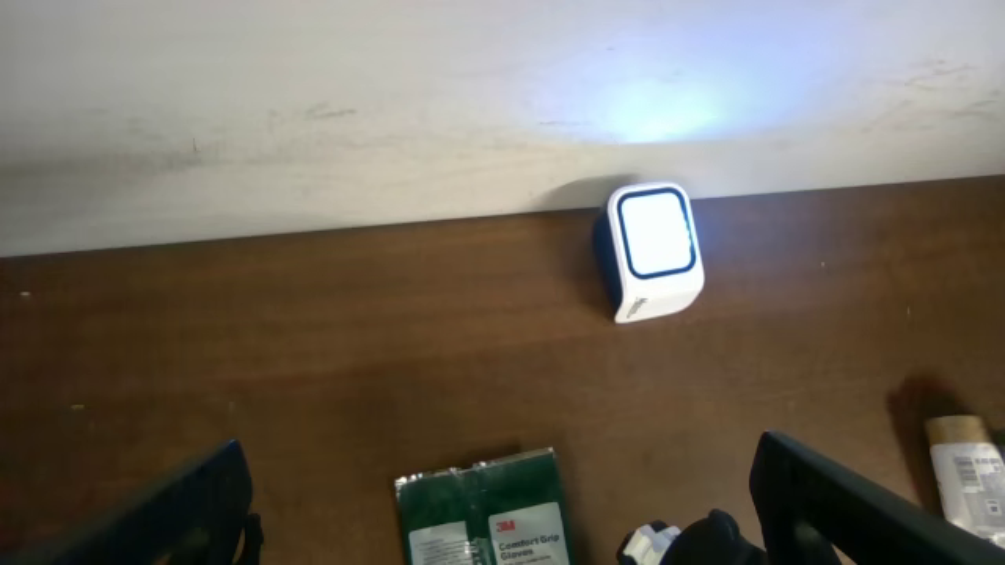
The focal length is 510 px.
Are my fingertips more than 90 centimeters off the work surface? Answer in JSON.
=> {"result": false}
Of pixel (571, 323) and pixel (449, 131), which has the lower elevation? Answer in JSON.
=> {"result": "pixel (571, 323)"}
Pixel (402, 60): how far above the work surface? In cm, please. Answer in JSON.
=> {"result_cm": 22.4}
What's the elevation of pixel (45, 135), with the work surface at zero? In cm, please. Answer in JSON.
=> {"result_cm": 16.6}
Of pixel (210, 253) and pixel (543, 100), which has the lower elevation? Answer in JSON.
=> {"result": "pixel (210, 253)"}
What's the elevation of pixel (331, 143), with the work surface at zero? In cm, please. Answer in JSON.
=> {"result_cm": 14.0}
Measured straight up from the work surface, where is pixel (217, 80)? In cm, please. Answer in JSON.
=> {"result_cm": 21.2}
